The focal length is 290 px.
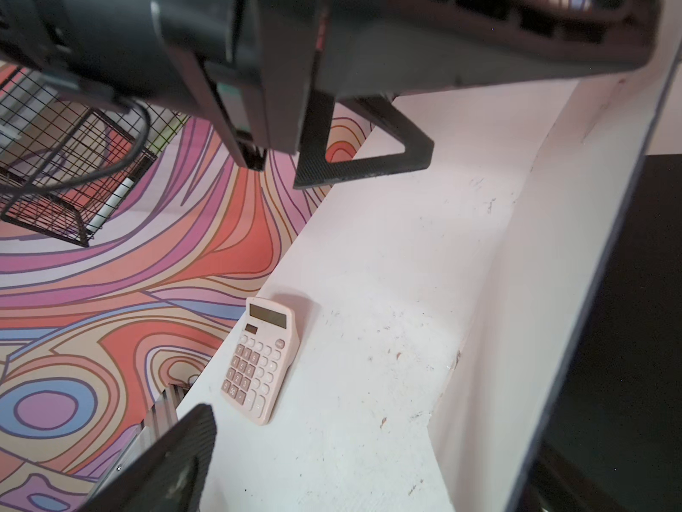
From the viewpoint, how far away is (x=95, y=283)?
0.45 metres

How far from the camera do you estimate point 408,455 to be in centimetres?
26.3

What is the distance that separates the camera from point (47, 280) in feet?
1.35

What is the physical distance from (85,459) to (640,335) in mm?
771

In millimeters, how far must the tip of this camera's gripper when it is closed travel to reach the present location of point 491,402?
53

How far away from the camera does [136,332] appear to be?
0.49 metres

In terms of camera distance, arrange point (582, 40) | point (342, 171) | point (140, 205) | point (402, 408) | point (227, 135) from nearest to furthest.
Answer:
point (582, 40)
point (227, 135)
point (342, 171)
point (402, 408)
point (140, 205)

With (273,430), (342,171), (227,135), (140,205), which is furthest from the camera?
(140,205)

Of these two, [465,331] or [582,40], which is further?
[465,331]

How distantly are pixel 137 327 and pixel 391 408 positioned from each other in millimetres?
444

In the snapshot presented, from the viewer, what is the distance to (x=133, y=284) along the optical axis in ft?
1.55

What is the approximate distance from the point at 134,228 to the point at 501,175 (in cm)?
53.8

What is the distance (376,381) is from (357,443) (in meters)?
0.06

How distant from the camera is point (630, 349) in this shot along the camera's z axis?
212mm

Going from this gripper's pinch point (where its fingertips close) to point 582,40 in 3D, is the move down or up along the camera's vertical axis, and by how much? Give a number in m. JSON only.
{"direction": "up", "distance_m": 0.096}

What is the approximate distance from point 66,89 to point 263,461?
1.255 feet

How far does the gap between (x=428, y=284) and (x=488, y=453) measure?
10.01 inches

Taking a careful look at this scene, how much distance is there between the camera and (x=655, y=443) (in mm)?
184

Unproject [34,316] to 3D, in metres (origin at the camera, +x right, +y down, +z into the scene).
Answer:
(-0.433, 0.080, 0.413)

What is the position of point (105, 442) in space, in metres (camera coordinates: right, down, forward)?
(-0.411, 0.306, 0.509)

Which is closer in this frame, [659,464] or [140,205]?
[659,464]

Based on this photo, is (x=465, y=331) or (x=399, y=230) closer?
(x=465, y=331)

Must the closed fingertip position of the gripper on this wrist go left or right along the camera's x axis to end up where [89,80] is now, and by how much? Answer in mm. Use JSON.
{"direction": "left", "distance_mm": 77}

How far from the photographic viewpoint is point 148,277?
48.5cm

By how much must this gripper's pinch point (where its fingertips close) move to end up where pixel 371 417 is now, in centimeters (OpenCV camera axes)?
(3.2, 10.8, 20.5)

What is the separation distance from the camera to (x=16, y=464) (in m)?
0.44

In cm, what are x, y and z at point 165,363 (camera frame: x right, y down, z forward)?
(-32.3, 18.5, 53.5)
